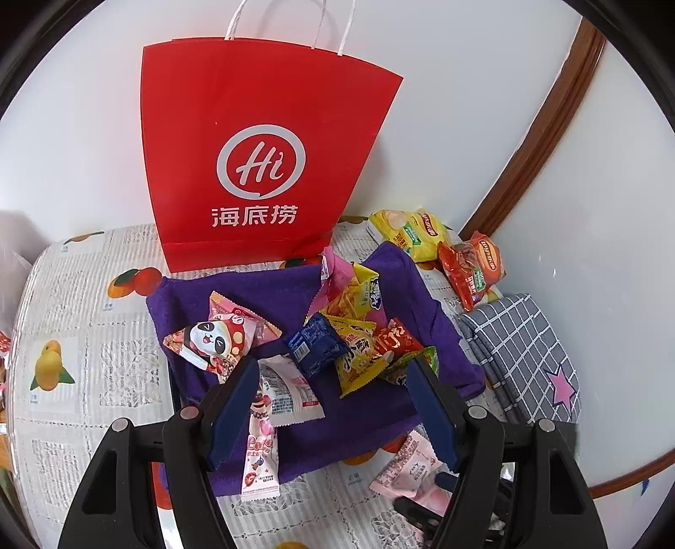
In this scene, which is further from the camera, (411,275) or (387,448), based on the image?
(411,275)

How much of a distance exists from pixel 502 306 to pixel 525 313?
0.267 ft

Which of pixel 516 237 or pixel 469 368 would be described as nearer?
pixel 469 368

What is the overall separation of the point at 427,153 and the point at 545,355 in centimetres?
45.5

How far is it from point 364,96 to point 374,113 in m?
0.023

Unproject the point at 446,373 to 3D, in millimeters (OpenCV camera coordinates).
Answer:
(147, 104, 305)

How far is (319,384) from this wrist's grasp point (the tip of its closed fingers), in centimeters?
14.4

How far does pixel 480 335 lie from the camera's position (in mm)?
341

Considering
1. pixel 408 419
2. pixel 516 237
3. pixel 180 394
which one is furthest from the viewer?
pixel 516 237

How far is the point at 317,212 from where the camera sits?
293 millimetres

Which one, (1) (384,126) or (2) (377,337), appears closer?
(2) (377,337)

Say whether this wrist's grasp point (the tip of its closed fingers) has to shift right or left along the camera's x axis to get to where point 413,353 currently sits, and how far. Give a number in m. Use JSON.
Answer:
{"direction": "right", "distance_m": 0.086}

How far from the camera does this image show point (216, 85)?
5.18 inches

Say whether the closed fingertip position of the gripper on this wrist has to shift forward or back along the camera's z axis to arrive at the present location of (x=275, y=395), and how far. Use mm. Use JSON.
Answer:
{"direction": "forward", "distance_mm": 71}

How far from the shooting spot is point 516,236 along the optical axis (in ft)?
1.781

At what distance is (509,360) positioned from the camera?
325mm

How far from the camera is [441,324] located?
1.044ft

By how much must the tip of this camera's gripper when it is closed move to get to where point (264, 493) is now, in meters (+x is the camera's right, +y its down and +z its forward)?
(-0.049, 0.105, 0.007)

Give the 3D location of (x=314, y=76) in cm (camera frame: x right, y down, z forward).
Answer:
(-1.6, -17.2, 15.1)

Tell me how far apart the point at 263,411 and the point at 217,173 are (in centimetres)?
21.2

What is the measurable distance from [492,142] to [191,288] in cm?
61.2

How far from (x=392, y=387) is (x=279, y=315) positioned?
155 mm

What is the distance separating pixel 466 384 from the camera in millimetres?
280

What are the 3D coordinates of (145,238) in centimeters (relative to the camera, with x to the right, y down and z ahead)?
(-28.0, -8.2, 30.5)

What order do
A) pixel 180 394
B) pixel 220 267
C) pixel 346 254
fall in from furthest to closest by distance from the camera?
pixel 346 254, pixel 220 267, pixel 180 394

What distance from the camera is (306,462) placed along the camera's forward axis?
182mm

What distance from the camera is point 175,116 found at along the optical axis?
13.9 cm
